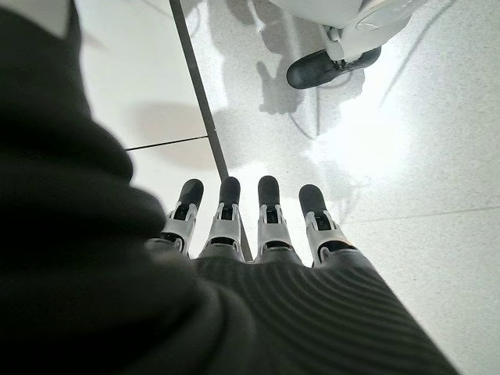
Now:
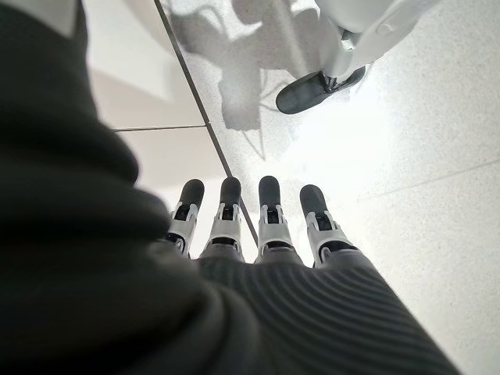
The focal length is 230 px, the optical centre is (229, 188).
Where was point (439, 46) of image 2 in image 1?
[442, 88]
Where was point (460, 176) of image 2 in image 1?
[445, 217]
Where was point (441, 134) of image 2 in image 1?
[431, 174]
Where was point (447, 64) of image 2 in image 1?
[447, 107]
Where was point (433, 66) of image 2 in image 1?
[433, 107]
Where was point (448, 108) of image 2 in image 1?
[442, 149]
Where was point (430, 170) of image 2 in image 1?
[415, 206]
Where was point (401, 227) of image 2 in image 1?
[380, 254]
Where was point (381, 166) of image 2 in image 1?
[368, 195]
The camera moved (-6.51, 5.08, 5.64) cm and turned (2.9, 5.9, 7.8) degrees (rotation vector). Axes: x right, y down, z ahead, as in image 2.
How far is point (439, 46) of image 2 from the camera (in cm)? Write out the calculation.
In image 1: (442, 88)
Lens distortion: too large to triangulate
Estimated depth ~ 42.1 cm
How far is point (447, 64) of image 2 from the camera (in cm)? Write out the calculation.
In image 1: (447, 107)
Lens distortion: too large to triangulate
Estimated depth ~ 42.5 cm
